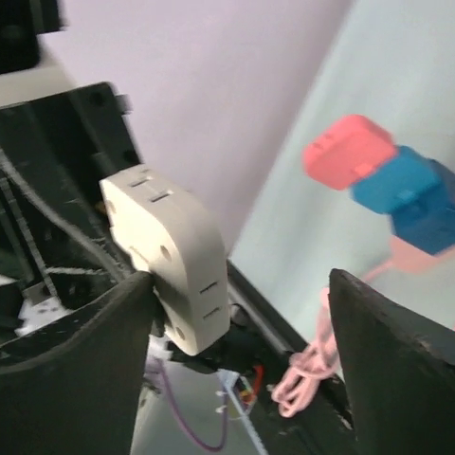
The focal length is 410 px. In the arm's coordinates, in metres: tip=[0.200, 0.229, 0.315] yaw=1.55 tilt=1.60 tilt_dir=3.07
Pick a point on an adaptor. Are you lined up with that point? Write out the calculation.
Adaptor: pixel (165, 231)
Going straight down, the gripper lands at: (241, 276)
Error right in the image ≈ 0.012 m, ignoring height (the point only appears left of the landing spot because of the viewpoint)
Error up in the image ≈ -0.006 m, ignoring height (the point only appears above the landing spot because of the viewpoint)
Image right, in the arm's axes = (cos(yaw), sin(yaw)) = (cos(1.55), sin(1.55)) = (0.021, 1.000)
Image up, in the arm's axes = (-sin(yaw), cos(yaw)) = (-1.000, 0.021)
Move = error right × image right + error up × image up = 0.012 × (0.021, 1.000) + (-0.006) × (-1.000, 0.021) = (0.006, 0.012) m
Target = tip + move = (0.200, 0.229) + (0.006, 0.012) = (0.206, 0.241) m
Length of the move = √(0.006² + 0.012²) = 0.013 m
Lined up (within 0.02 m)? 0.013 < 0.02, so yes
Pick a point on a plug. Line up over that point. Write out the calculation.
Plug: pixel (353, 147)
Going straight down, the gripper lands at: (241, 276)
Error right in the image ≈ -0.008 m, ignoring height (the point only appears right of the landing spot because of the viewpoint)
Error up in the image ≈ 0.173 m
Image right, in the arm's axes = (cos(yaw), sin(yaw)) = (cos(1.55), sin(1.55)) = (0.021, 1.000)
Image up, in the arm's axes = (-sin(yaw), cos(yaw)) = (-1.000, 0.021)
Move = error right × image right + error up × image up = -0.008 × (0.021, 1.000) + 0.173 × (-1.000, 0.021) = (-0.173, -0.004) m
Target = tip + move = (0.200, 0.229) + (-0.173, -0.004) = (0.027, 0.225) m
Length of the move = √((-0.173)² + (-0.004)²) = 0.173 m
Lined up to begin with (within 0.02 m)? 0.173 ≥ 0.02, so no
